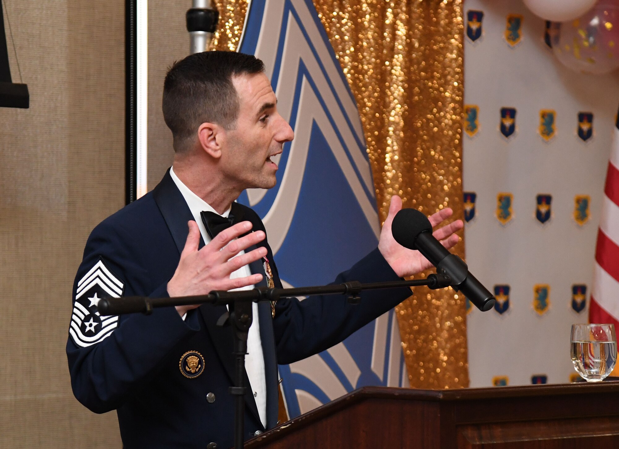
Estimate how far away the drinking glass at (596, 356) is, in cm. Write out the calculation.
Edge pixels: (593, 323), (593, 382)
True size across the line of sight ≈ 8.6 cm
Apparent size = 382 - 323 = 59 px
Focal length ≈ 2120 px
Depth = focal length × true size / apparent size = 2120 × 8.6 / 59 = 309.0 cm
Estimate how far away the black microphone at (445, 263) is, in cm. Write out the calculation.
Edge pixels: (394, 217), (495, 301)
True size across the line of sight ≈ 18.6 cm
Apparent size = √((495 - 394)² + (301 - 217)²) = 131 px
Depth = focal length × true size / apparent size = 2120 × 18.6 / 131 = 301.0 cm
